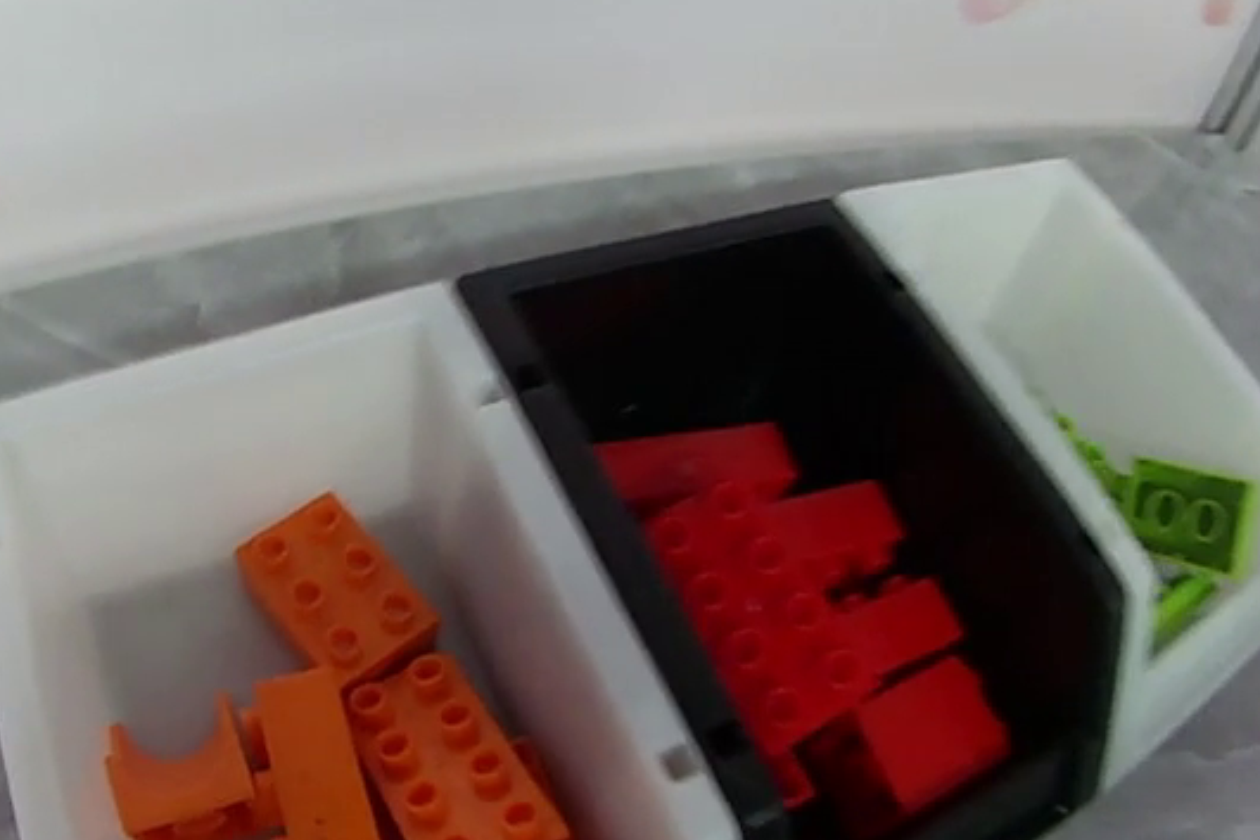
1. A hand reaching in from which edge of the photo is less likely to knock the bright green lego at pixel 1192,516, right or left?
left
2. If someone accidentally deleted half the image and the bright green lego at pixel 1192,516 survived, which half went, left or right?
left
